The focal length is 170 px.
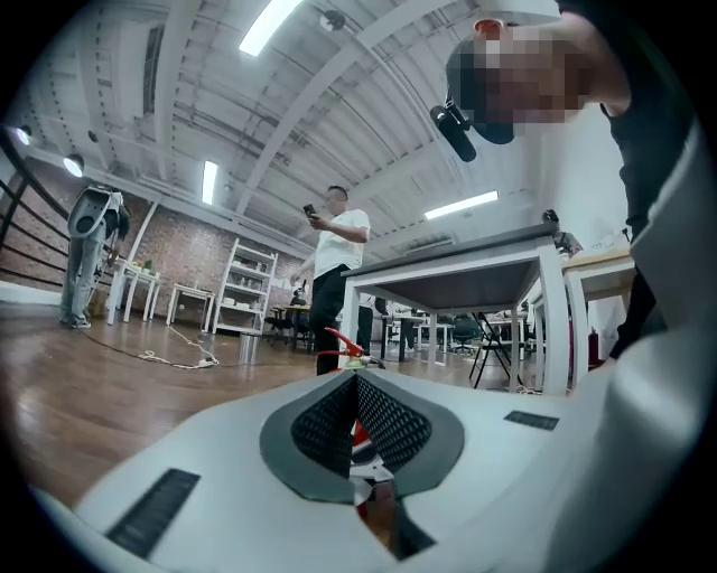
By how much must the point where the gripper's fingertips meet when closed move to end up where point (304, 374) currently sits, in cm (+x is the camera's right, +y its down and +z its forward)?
(-54.7, 84.8, 142.1)

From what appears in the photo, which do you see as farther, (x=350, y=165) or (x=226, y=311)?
(x=226, y=311)

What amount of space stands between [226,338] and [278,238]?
2.953 metres

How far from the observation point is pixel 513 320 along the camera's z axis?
3.605ft

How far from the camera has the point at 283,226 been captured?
14.515 ft

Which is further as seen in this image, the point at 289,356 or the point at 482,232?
the point at 482,232

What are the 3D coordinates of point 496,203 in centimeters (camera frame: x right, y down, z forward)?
(289.2, -170.4, 273.5)

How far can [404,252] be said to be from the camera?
17.585ft

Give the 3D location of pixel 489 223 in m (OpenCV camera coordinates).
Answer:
(3.196, -1.502, 3.389)

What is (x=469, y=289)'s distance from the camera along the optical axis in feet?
2.669

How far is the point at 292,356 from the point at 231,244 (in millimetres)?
3274

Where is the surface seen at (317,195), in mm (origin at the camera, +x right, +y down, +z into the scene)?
(-849, -1880, 3256)

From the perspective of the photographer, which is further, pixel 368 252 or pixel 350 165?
pixel 368 252

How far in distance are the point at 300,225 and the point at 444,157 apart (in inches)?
147.47

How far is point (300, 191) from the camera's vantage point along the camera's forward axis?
3162mm

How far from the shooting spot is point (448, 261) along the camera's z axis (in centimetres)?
48.9

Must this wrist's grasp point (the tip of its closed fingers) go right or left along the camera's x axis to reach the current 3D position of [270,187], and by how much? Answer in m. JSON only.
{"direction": "left", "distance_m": 1.828}

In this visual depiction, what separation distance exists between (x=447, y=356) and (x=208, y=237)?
6191 millimetres

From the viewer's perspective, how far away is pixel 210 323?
3018mm

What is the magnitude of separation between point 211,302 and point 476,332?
21.833 feet

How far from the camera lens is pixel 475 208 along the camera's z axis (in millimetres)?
3045

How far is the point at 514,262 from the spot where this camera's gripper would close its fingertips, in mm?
500

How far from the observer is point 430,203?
124.99 inches

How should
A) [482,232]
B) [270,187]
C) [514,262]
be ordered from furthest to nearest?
1. [482,232]
2. [270,187]
3. [514,262]

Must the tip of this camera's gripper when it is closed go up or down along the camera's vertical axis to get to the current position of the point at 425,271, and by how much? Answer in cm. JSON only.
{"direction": "up", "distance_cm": 9.7}

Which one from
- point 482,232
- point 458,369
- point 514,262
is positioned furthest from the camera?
point 482,232

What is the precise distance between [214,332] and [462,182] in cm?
554.6
